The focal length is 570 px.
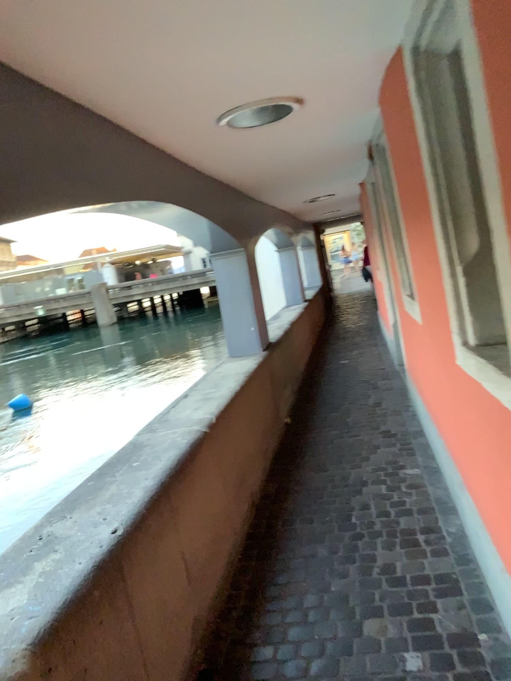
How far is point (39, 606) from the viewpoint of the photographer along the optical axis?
54.2 inches

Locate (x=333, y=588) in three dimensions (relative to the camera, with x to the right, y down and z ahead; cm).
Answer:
(32, 106, 235)

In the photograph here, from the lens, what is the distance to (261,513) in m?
3.15

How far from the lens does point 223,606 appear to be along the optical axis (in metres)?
2.36

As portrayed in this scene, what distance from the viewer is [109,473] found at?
2268 millimetres

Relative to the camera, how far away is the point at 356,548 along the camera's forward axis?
261 cm

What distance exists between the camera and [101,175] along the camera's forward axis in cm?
201

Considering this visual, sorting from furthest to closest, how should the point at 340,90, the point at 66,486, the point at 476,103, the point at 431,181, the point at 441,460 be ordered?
the point at 441,460 > the point at 340,90 > the point at 66,486 > the point at 431,181 > the point at 476,103

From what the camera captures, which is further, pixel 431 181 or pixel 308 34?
pixel 431 181

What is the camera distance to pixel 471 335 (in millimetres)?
1932

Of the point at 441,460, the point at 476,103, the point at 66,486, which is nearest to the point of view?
the point at 476,103

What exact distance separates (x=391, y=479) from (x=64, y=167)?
2463mm

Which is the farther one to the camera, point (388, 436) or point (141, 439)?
point (388, 436)

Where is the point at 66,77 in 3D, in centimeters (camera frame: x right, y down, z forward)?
(-55, -75, 167)

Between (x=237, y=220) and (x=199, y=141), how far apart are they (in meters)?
1.44

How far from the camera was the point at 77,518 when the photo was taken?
186 centimetres

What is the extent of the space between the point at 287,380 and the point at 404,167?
2.72m

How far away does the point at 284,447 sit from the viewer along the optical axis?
13.6 feet

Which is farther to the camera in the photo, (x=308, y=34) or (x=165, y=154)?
(x=165, y=154)

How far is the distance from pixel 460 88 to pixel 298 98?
2.74ft

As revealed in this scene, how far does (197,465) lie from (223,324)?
2345 mm

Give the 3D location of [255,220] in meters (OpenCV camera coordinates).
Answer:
(0.01, -0.96, 4.84)

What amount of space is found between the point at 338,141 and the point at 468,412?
1.98m
